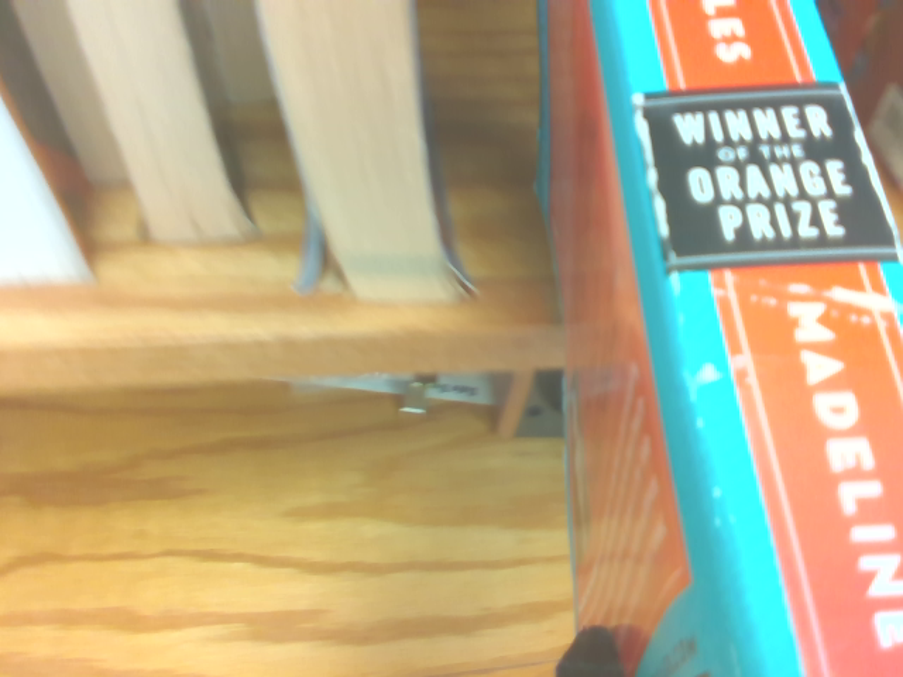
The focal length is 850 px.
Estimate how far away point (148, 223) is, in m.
0.214
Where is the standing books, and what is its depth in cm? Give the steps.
Pixel: (354, 141)
Edges: (296, 162), (426, 136)
Span in pixels = sqrt((426 - 296)**2 + (162 - 136)**2) = 133 px
Real span ~ 2.9 cm
Depth = focal length * real span / span in pixels = 850 * 2.9 / 133 = 18.5 cm
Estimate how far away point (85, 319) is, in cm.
19.9
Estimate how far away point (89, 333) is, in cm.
19.7
